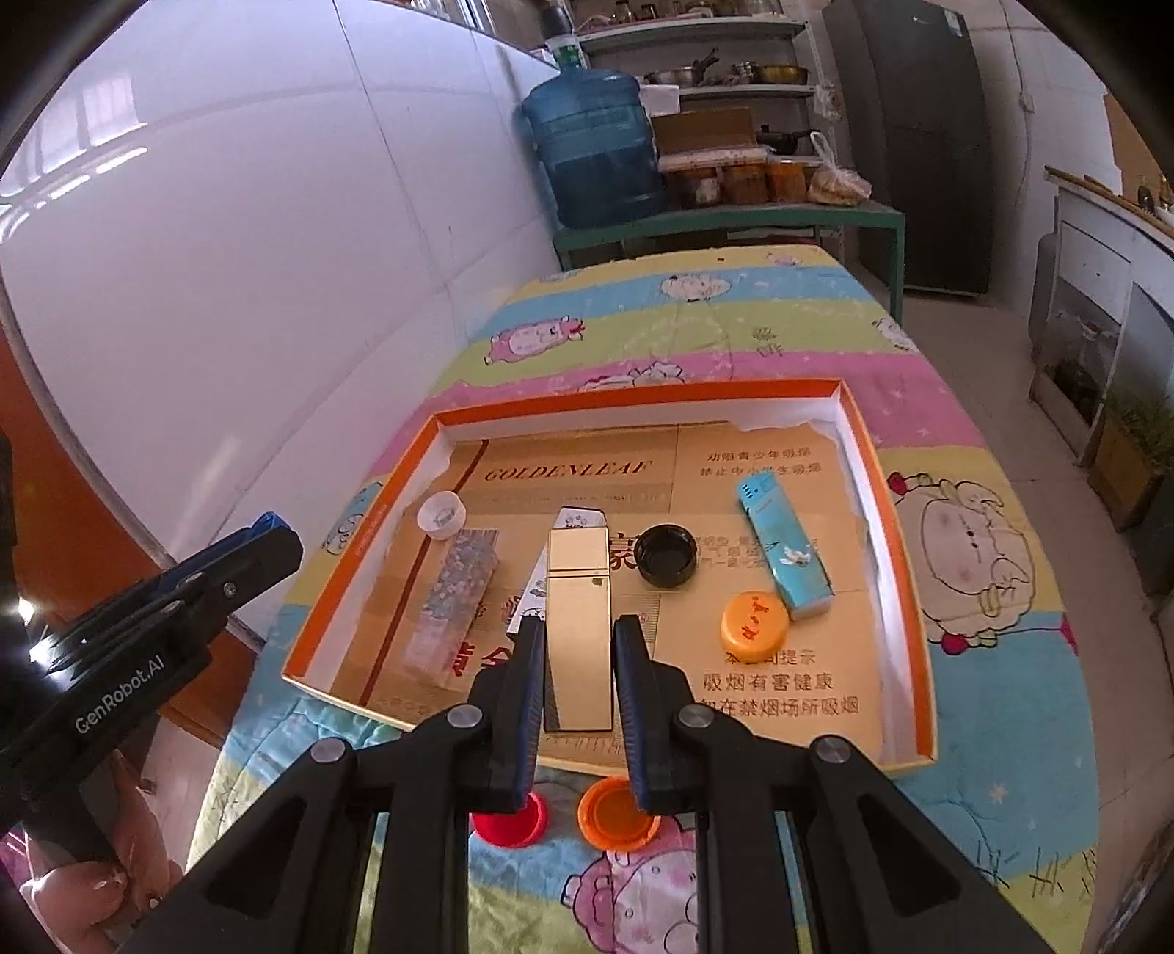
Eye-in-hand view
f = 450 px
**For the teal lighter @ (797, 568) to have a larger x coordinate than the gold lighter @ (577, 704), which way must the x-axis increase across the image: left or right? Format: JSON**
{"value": "right"}

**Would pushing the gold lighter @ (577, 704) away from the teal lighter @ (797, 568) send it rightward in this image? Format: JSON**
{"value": "no"}

